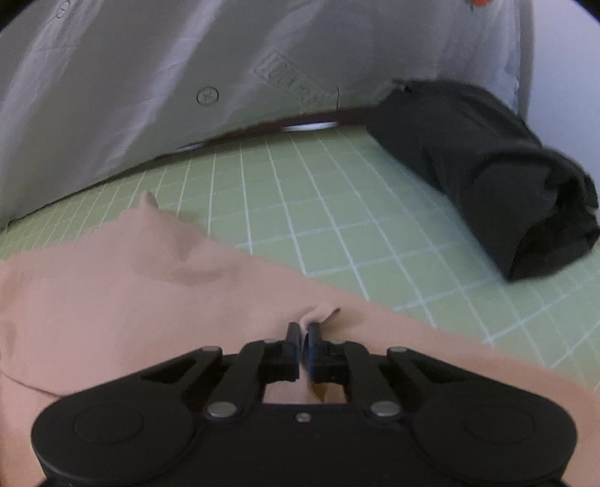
Input: Is the surface at (179, 283) nearer the camera than the surface at (125, 228), or is it the reverse?
Output: the surface at (179, 283)
Input: Is the surface at (75, 198) nearer the camera than the surface at (236, 238), or is it the reverse?
Output: the surface at (236, 238)
Input: Is the surface at (252, 291) nearer the camera than the surface at (237, 155), or is it the reverse?
Output: the surface at (252, 291)
Input: Where along the depth axis is the surface at (423, 153), counting from the camera?
Output: 24.6 centimeters
Input: In the actual world, the surface at (75, 198) is how far from the surface at (125, 228)?
Output: 20.4 centimeters
